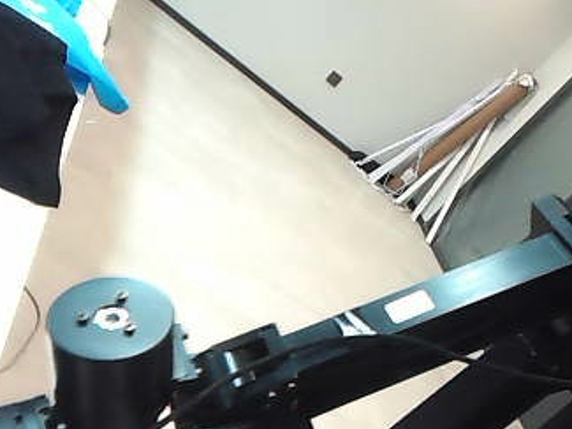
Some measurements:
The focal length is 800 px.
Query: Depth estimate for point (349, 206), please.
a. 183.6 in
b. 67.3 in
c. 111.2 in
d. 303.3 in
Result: a
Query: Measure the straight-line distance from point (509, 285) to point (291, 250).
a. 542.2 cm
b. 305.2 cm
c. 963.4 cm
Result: b
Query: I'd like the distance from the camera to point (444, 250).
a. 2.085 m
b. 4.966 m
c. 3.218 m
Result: b
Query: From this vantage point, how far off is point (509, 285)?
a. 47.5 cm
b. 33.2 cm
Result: a
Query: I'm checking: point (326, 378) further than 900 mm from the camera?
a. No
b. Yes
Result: a
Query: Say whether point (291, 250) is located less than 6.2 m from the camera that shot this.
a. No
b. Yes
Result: b
